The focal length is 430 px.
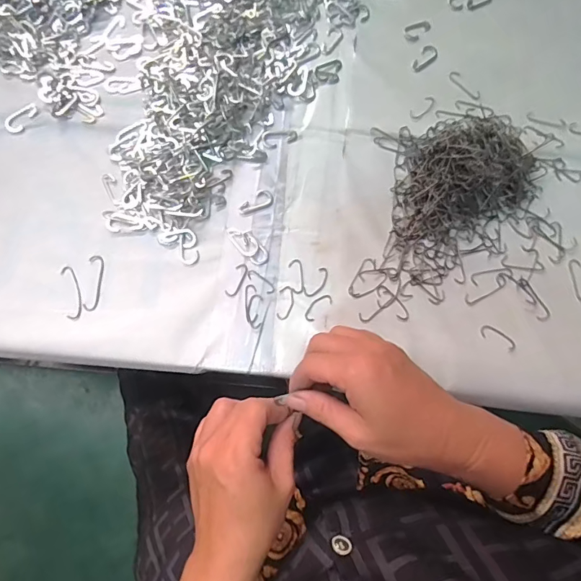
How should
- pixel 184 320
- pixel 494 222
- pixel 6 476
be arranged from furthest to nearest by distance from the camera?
pixel 6 476 > pixel 494 222 > pixel 184 320

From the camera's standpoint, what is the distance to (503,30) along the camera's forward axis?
51.2 cm

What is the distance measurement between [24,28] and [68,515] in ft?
3.527

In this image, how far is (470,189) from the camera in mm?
422

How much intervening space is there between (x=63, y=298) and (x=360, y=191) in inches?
12.12

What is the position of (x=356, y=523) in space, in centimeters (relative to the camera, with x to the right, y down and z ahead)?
(4.5, 16.0, 28.7)

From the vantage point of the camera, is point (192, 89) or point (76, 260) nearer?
point (76, 260)

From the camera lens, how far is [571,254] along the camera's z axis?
43.6 cm

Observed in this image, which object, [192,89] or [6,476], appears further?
[6,476]

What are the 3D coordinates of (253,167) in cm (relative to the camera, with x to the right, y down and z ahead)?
(-3.8, -12.5, 43.8)

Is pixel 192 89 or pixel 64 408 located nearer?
pixel 192 89

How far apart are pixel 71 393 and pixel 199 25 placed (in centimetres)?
96.9

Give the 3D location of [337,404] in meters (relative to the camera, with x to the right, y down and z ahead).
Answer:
(0.031, 0.075, 0.277)

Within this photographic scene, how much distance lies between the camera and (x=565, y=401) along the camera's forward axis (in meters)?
0.406

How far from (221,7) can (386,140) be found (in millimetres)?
235

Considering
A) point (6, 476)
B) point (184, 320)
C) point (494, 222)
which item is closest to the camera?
point (184, 320)

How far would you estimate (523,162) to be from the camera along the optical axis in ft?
1.409

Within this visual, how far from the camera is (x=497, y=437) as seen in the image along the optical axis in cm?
26.8

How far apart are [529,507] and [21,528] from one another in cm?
123.9

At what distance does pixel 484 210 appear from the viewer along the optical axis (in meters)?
0.435

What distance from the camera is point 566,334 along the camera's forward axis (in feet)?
1.364

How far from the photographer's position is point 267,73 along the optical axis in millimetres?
464

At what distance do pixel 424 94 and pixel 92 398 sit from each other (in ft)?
3.439
